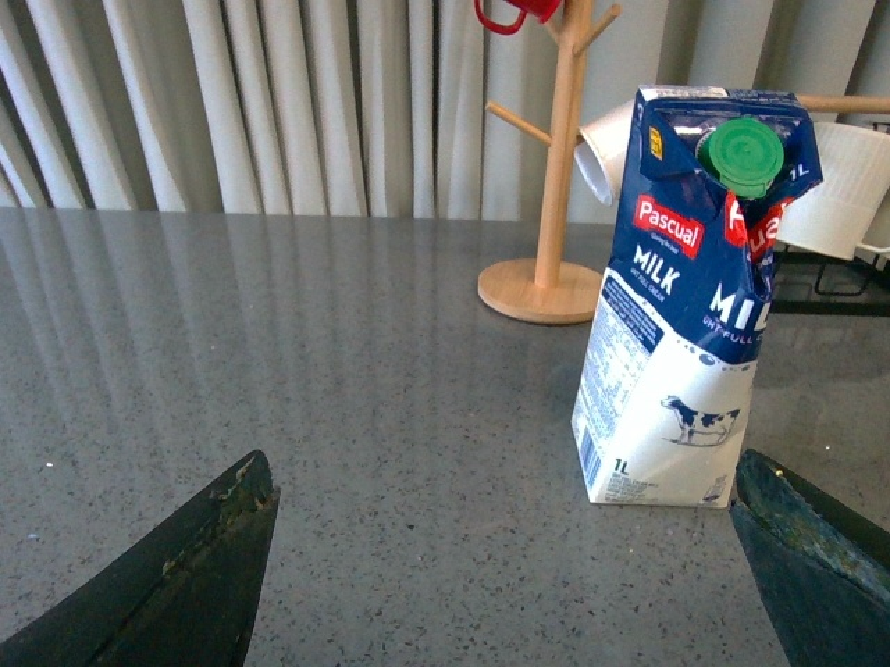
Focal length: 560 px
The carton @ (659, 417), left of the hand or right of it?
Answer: right
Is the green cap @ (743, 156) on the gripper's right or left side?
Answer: right
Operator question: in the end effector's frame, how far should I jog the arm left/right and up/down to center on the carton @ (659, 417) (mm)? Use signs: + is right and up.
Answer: [89, -86]
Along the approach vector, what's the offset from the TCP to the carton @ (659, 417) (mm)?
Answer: 123
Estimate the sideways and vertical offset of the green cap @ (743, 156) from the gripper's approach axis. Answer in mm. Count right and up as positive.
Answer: [108, 25]
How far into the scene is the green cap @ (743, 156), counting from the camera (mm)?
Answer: 216
